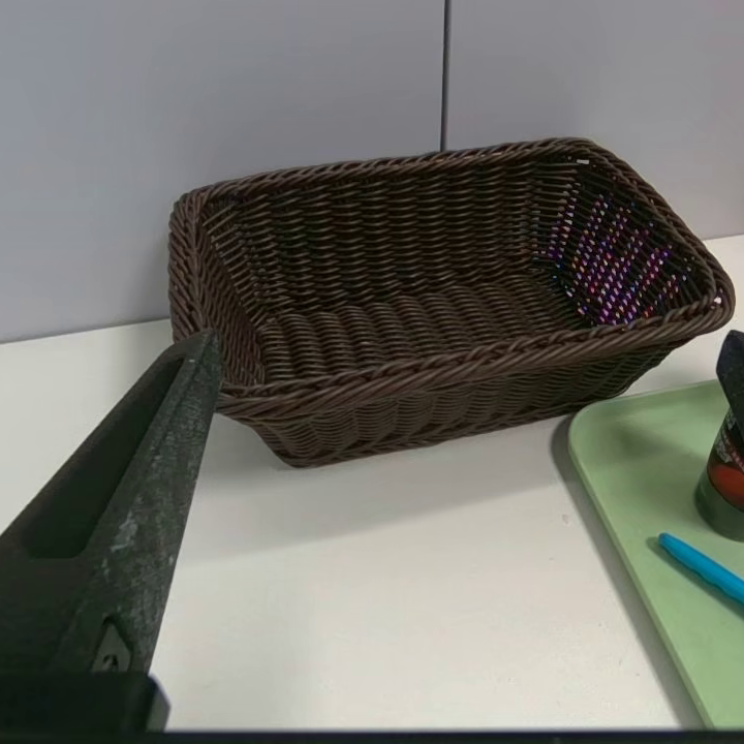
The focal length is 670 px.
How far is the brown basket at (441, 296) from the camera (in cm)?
44.6
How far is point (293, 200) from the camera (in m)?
0.435
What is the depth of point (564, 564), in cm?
35.2
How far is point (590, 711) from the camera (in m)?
0.300
